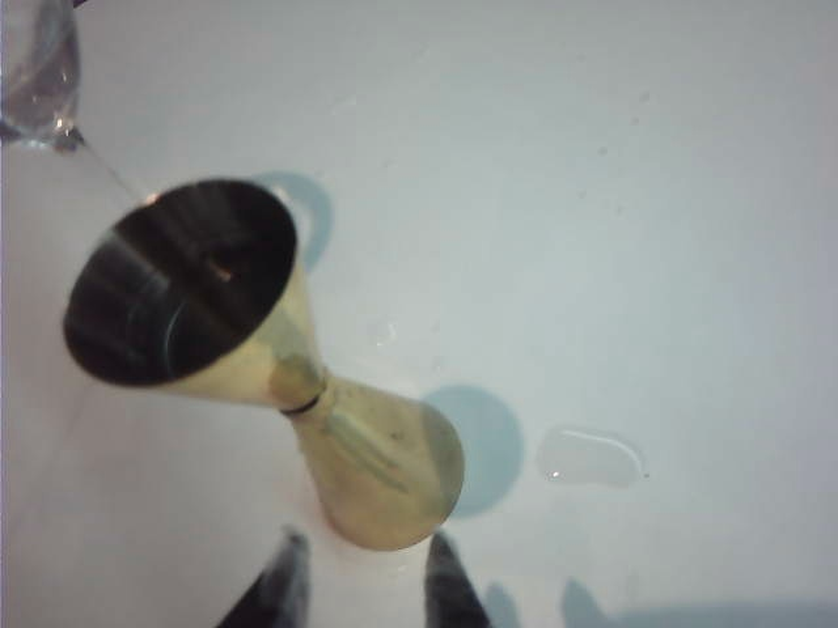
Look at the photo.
[request] to reach the jigger at 190,301 the gripper should move how much each direction in its frame
[reply] The move is 3.9cm to the left, 2.1cm up and 3.9cm forward.
